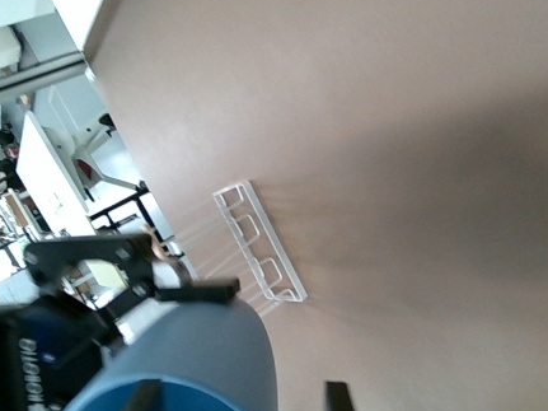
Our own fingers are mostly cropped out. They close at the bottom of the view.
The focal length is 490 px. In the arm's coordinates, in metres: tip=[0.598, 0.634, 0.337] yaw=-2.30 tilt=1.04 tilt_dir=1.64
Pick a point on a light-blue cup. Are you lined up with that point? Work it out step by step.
Light-blue cup: at (207, 351)
Where the gripper would land if lowered straight down: (251, 401)
Error right in the picture ≈ -0.023 m
Error up in the picture ≈ 0.002 m
Picture right, in the arm's axes = (cos(yaw), sin(yaw)) = (cos(-2.30), sin(-2.30)) = (-0.666, -0.746)
Picture up, in the arm's axes = (-sin(yaw), cos(yaw)) = (0.746, -0.666)
Move = error right · picture right + error up · picture up = -0.023 · (-0.666, -0.746) + 0.002 · (0.746, -0.666) = (0.017, 0.016) m
New position = tip + move = (0.598, 0.634) + (0.017, 0.016) = (0.615, 0.650) m
Length of the move = √(0.017² + 0.016²) = 0.023 m
Lined up (within 0.02 m)? 0.023 ≥ 0.02, so no
